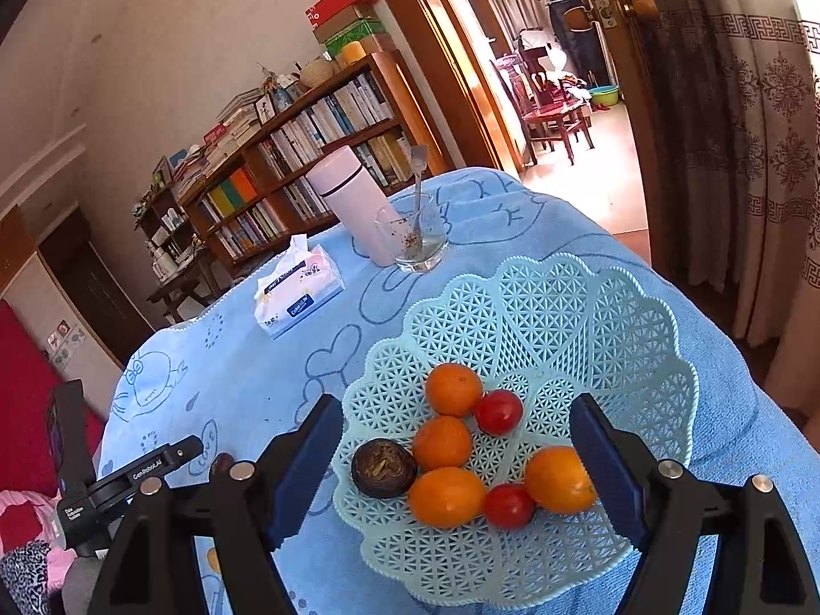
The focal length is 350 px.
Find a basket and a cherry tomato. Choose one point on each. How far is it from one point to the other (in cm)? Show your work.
Basket: at (550, 331), depth ≈ 23.9 cm
Cherry tomato: at (499, 411), depth ≈ 20.5 cm
Offset in the image plane ≈ 6.1 cm
Depth offset = 23.9 - 20.5 = 3.4 cm
Distance = √(offset in the image plane² + depth offset²) = √(6.1² + 3.4²) = 7.0 cm
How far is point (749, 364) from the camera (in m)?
0.720
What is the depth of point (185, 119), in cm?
145.3
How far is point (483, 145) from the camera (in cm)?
132.4
